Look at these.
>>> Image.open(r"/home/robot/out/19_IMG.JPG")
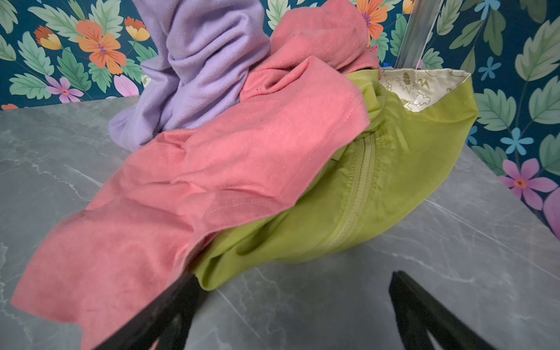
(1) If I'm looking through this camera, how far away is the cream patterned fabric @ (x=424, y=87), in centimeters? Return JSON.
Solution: {"estimate_cm": 28.2}
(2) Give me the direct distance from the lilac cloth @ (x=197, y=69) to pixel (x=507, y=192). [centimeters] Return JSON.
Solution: {"estimate_cm": 32.7}
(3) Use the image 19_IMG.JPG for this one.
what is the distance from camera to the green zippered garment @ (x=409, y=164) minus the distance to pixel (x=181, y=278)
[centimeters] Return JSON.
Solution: {"estimate_cm": 13.1}
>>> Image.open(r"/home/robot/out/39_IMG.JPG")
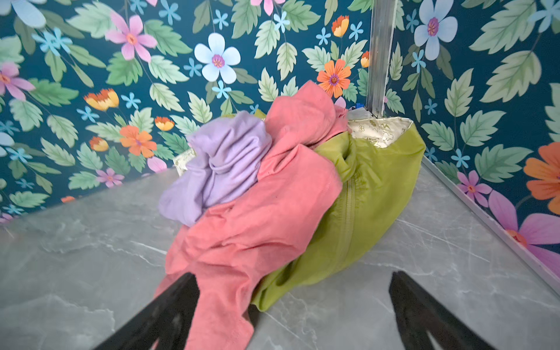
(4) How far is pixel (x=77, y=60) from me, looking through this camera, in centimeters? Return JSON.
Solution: {"estimate_cm": 35.9}
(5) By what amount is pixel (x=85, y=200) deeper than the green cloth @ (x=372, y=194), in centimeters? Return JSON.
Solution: {"estimate_cm": 18.2}
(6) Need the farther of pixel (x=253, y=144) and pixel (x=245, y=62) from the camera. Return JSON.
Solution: {"estimate": "pixel (x=245, y=62)"}
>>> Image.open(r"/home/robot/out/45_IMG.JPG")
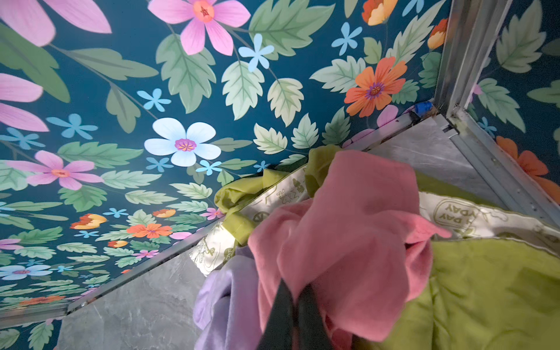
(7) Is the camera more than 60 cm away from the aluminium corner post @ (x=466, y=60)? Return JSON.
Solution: {"estimate": false}
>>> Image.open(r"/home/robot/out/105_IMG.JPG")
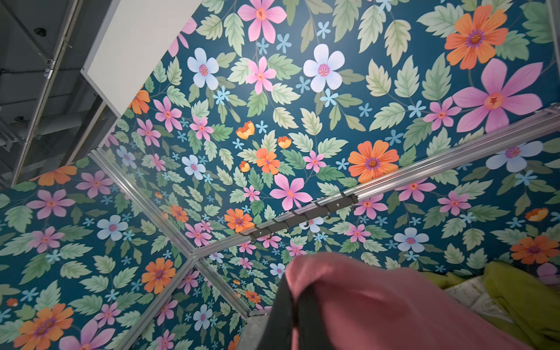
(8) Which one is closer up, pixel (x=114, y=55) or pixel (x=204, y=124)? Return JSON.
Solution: {"estimate": "pixel (x=204, y=124)"}
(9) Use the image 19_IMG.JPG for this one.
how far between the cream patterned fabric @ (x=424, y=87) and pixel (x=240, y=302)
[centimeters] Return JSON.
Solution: {"estimate_cm": 33.7}
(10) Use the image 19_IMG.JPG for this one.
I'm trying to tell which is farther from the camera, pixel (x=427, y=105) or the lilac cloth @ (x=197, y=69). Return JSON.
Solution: {"estimate": "pixel (x=427, y=105)"}
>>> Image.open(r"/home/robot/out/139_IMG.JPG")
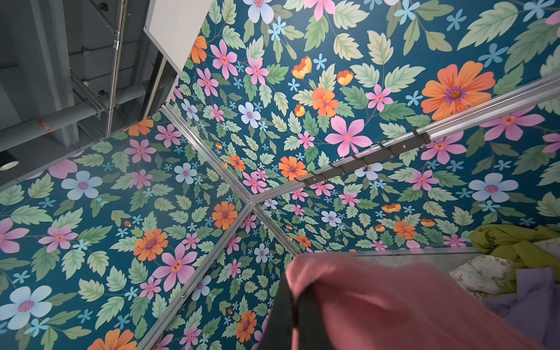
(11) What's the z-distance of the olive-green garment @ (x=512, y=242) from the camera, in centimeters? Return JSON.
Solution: {"estimate_cm": 49.2}
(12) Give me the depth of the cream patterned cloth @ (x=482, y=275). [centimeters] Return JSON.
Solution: {"estimate_cm": 48.3}
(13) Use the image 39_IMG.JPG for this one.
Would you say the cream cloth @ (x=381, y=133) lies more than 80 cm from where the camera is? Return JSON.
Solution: {"estimate": false}
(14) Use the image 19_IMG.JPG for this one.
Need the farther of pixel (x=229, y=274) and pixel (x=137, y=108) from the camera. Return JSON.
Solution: {"estimate": "pixel (x=137, y=108)"}
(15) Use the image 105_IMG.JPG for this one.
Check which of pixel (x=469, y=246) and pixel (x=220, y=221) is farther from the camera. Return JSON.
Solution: {"estimate": "pixel (x=220, y=221)"}
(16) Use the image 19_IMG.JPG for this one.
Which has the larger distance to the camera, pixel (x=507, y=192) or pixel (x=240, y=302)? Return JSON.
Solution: {"estimate": "pixel (x=507, y=192)"}
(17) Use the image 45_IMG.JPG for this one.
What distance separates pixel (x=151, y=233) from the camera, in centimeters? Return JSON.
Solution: {"estimate_cm": 42.8}
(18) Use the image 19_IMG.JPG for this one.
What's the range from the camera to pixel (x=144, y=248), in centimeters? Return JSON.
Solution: {"estimate_cm": 14.1}
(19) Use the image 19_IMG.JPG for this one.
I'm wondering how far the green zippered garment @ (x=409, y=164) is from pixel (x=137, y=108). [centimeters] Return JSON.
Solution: {"estimate_cm": 29.5}
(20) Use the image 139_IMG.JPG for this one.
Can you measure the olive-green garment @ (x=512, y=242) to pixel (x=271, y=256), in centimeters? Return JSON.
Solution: {"estimate_cm": 88.4}
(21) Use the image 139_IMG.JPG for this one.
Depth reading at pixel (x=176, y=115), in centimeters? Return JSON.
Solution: {"estimate_cm": 83.6}
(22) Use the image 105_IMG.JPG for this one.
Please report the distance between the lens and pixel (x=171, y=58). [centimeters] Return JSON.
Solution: {"estimate_cm": 49.2}
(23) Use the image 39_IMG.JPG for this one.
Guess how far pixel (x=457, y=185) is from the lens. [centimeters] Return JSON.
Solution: {"estimate_cm": 35.9}
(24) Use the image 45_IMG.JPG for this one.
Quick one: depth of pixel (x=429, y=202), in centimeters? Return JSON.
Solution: {"estimate_cm": 23.5}
